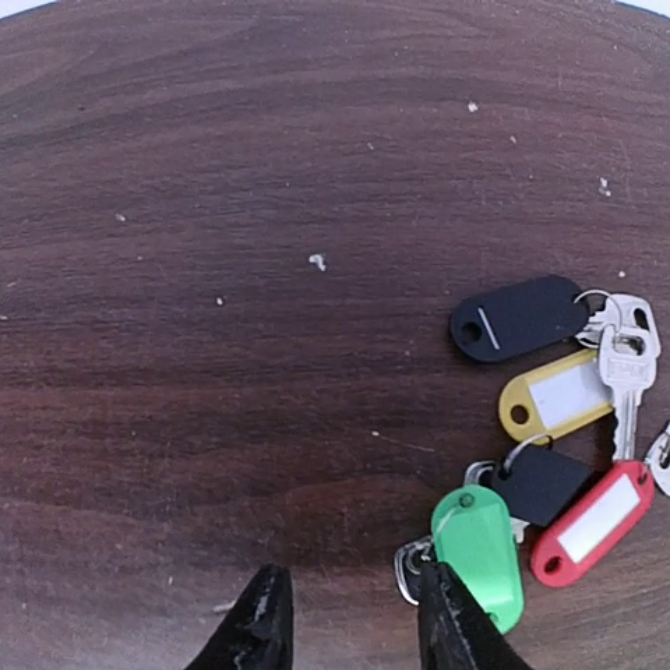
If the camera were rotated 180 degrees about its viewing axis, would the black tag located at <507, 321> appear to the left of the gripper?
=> yes
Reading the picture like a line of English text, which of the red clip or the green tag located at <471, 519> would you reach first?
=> the green tag
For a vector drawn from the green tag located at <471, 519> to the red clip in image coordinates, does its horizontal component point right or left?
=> right
